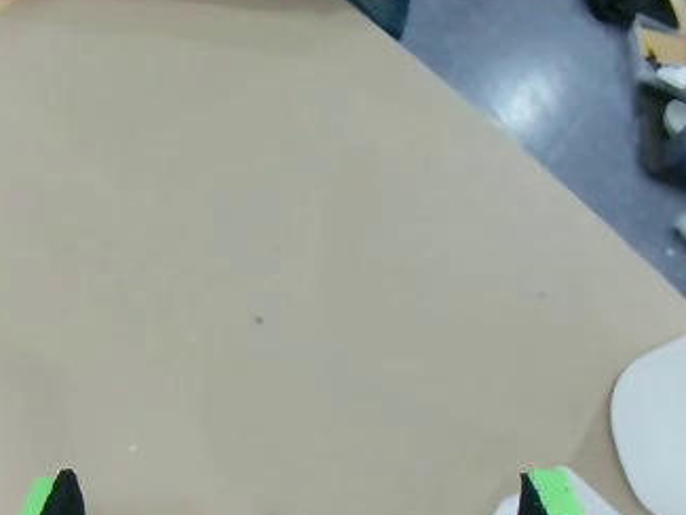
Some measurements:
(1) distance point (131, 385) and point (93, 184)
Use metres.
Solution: 0.136 metres
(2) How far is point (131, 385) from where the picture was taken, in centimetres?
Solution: 44.5 centimetres
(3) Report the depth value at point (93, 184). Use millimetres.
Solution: 485 millimetres
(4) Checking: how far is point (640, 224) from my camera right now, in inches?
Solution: 69.6 inches
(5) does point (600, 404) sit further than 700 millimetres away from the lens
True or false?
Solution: false
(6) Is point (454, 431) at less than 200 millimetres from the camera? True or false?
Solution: false
